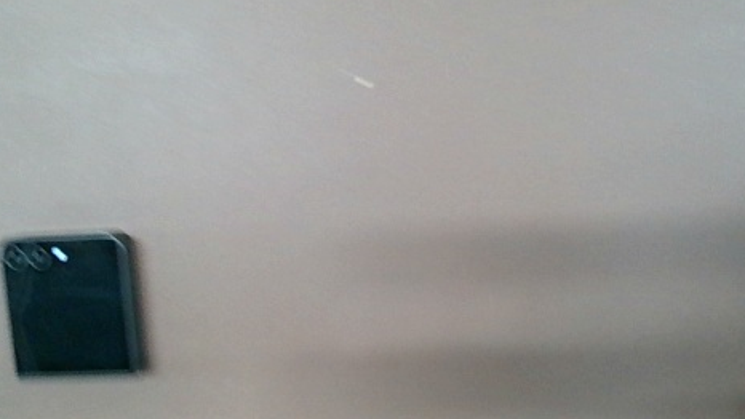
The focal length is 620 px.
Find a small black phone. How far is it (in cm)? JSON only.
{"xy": [71, 288], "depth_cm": 35.6}
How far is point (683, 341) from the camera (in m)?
0.345
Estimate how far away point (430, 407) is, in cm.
35.9
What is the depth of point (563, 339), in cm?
34.8
